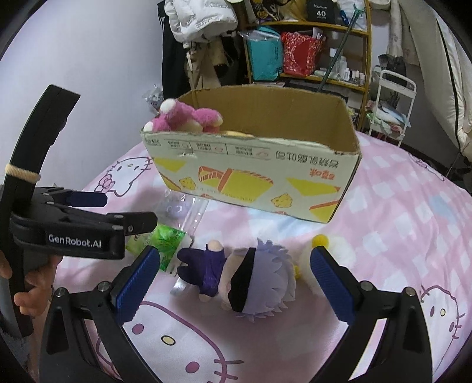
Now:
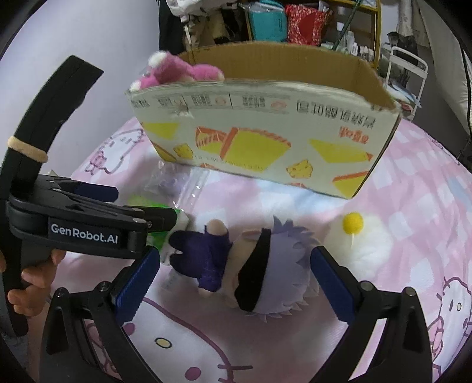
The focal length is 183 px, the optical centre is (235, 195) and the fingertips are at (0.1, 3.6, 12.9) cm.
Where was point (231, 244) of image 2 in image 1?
[226, 259]
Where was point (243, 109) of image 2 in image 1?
[236, 156]
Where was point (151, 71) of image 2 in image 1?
[162, 115]
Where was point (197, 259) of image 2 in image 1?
[199, 270]
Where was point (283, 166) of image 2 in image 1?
[269, 198]
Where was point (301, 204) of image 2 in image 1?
[284, 228]
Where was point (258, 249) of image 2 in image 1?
[245, 262]
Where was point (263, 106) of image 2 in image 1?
[251, 154]
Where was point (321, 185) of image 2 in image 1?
[300, 213]
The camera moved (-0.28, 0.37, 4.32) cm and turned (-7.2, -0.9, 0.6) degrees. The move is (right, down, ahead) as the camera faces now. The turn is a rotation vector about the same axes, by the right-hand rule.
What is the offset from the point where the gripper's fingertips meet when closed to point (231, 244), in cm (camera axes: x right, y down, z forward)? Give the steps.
Same point in image 1: (226, 259)
Lens distortion: too large to triangulate
Depth by eye ≈ 12.4 cm
Right of the camera = (x - centre x) * depth / focal length = (231 - 235) * 12.4 / 183 = -0.3 cm
Down from the camera = (y - centre y) * depth / focal length = (244 - 195) * 12.4 / 183 = 3.3 cm
From the fingertips = (right, down, depth) - fingertips = (-0.3, 3.3, 12.4) - (0.1, 3.6, 12.9) = (-0.4, -0.3, -0.5) cm
Between the fingers? yes
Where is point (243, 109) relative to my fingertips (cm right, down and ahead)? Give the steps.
Same point in image 1: (236, 156)
Lens distortion: too large to triangulate
Depth by eye ≈ 12.3 cm
Right of the camera ≈ 0.6 cm
Down from the camera ≈ -6.3 cm
From the fingertips = (right, down, depth) - fingertips = (0.6, -6.3, 12.3) - (0.1, 3.6, 12.9) = (0.5, -9.9, -0.6) cm
Between the fingers? no
